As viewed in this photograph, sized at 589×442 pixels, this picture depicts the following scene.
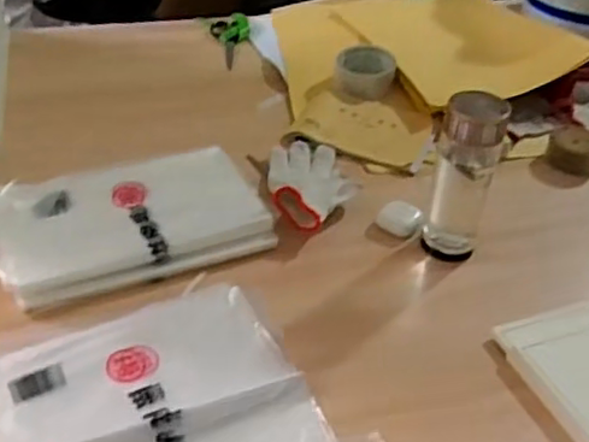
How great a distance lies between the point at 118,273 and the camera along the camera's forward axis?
2.576ft

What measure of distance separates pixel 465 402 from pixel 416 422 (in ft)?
0.17

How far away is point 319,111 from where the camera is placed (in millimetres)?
1073

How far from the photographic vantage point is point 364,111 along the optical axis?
1.07 metres

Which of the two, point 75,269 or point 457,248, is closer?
point 75,269

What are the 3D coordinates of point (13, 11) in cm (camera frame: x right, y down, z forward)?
(-82.1, -61.3, 219.3)

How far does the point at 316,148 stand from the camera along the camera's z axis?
1009 mm

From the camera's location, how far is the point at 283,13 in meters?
1.34

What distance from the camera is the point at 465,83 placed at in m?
1.14

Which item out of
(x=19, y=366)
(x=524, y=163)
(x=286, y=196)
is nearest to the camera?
(x=19, y=366)

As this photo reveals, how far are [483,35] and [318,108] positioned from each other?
333mm

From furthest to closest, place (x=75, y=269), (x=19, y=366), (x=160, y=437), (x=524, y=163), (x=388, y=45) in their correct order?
(x=388, y=45), (x=524, y=163), (x=75, y=269), (x=19, y=366), (x=160, y=437)

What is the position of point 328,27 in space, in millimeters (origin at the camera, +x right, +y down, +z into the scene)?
(57, -329, 1275)

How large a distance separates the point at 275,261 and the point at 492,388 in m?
0.27

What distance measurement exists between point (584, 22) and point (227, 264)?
86.5cm

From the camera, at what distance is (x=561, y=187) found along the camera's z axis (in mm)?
985

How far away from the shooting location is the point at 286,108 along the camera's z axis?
110.3 cm

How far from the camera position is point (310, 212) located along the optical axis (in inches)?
33.32

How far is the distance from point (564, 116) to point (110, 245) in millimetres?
689

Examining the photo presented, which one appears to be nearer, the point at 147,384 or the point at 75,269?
the point at 147,384

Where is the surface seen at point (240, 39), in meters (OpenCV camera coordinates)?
(-0.091, -0.304, 1.256)

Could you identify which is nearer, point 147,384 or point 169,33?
point 147,384

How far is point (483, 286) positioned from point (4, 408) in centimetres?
51.0
